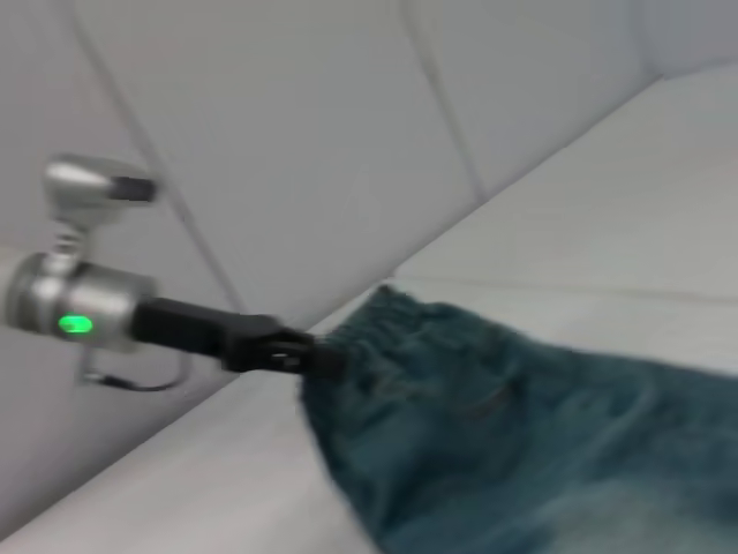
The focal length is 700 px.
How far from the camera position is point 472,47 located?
94.1 cm

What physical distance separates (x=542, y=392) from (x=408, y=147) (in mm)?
507

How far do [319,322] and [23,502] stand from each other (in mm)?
392

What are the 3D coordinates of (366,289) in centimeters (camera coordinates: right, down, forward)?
(-1.4, 1.4, 93.8)

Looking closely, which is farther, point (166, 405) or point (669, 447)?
point (166, 405)

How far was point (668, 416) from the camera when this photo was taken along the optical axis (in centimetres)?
42.4

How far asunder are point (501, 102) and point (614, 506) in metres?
0.71

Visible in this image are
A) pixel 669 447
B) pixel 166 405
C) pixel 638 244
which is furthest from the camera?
pixel 166 405

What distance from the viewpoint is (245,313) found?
863 mm

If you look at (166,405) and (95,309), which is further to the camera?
(166,405)

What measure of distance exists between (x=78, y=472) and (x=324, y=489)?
402mm

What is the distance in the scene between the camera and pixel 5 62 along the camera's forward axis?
0.70 m

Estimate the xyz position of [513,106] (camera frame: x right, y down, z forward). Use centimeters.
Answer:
(19.4, -24.4, 99.3)

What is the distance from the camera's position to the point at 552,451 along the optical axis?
1.464 feet

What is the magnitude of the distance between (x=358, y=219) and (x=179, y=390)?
30.8 cm

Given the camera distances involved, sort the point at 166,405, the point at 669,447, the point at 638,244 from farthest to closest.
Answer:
the point at 166,405 > the point at 638,244 > the point at 669,447

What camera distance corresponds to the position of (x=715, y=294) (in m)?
0.53

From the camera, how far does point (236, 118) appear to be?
0.81m

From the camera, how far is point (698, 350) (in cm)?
47.7

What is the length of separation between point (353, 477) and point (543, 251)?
1.257 feet

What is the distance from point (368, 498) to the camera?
46.2 centimetres

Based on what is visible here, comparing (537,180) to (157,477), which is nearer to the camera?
(157,477)

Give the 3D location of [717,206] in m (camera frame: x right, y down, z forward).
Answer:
(0.318, -0.068, 0.658)
